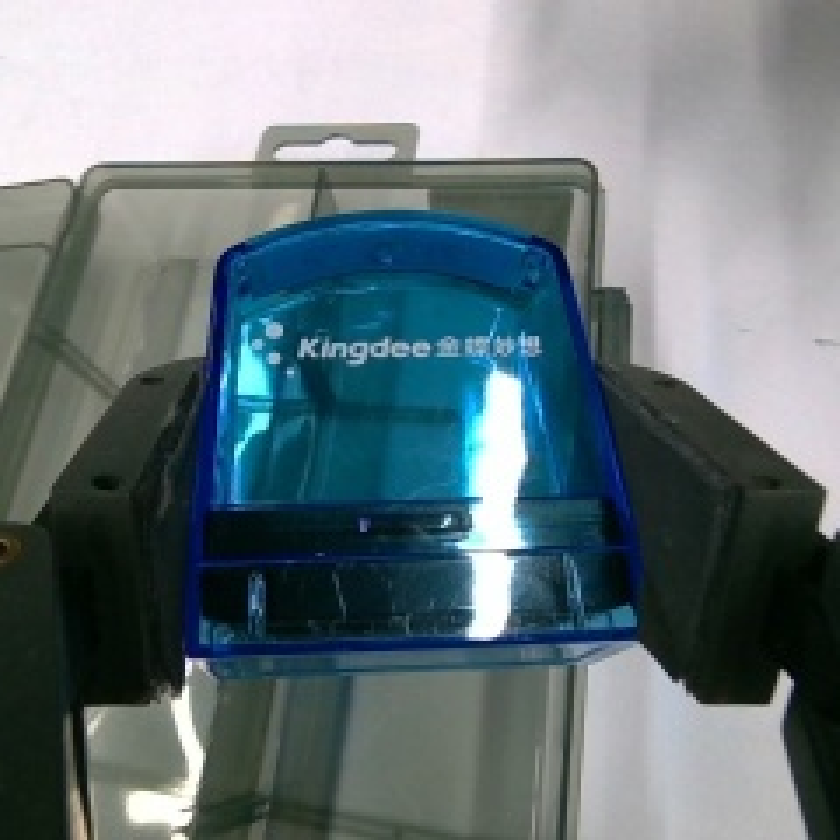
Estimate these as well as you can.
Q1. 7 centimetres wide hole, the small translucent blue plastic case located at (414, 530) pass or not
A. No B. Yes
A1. B. Yes

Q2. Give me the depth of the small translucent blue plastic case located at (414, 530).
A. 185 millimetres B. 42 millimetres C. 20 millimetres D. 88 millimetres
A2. D. 88 millimetres

